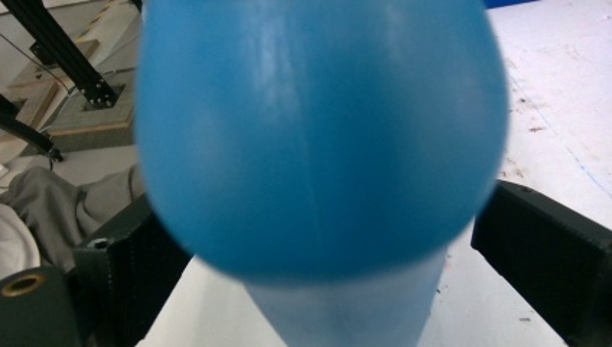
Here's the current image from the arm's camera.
(1) Range to point (x=15, y=200)?
Solution: 37.6 centimeters
(2) Distance of point (x=163, y=327) from camera < 14 centimeters? (Y/N)
Solution: N
(3) Judging by depth only, is point (x=87, y=149) nearer to the viewer than point (x=95, y=220)? (Y/N)
Solution: N
(4) please estimate depth for point (x=32, y=116)
Solution: 147.8 centimeters
(5) which is deeper point (x=77, y=132) or point (x=543, y=171)
Solution: Point (x=77, y=132)
